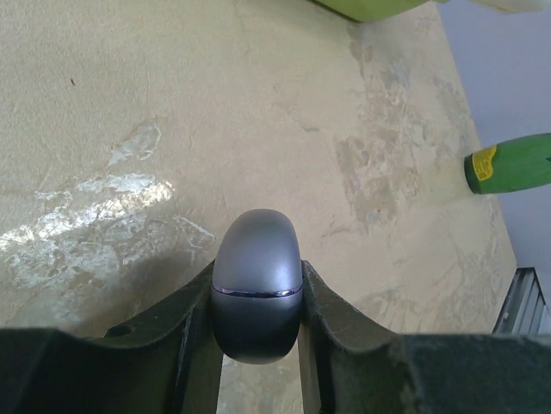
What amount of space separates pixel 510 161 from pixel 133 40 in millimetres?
444

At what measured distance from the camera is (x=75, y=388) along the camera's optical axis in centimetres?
3.8

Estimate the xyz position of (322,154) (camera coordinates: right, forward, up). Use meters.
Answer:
(0.032, 0.257, 0.042)

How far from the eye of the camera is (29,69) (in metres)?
0.14

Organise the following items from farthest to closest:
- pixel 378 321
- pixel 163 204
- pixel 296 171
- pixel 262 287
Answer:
pixel 378 321 → pixel 296 171 → pixel 163 204 → pixel 262 287

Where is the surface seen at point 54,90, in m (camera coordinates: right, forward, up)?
(-0.097, 0.142, 0.051)

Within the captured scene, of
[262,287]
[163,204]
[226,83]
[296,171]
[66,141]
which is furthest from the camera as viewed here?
[296,171]

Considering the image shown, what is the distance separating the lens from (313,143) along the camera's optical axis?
25.3 cm

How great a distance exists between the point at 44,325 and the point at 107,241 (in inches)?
1.53

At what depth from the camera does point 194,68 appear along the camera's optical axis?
0.630 ft

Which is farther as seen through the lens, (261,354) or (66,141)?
(66,141)

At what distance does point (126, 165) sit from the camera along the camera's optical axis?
0.16 m

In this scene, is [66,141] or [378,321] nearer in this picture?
[66,141]

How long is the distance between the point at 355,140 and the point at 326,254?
0.11 metres

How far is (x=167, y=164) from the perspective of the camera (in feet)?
0.56

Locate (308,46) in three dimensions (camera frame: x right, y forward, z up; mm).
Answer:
(22, 271, 132)

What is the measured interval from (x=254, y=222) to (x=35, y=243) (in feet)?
0.29

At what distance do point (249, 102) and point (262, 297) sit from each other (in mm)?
157

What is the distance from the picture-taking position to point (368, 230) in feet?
0.92

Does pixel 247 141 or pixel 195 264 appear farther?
pixel 247 141

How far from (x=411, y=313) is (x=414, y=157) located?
16.6 cm

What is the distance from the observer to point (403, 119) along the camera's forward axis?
1.193ft

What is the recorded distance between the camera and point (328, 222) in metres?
0.25
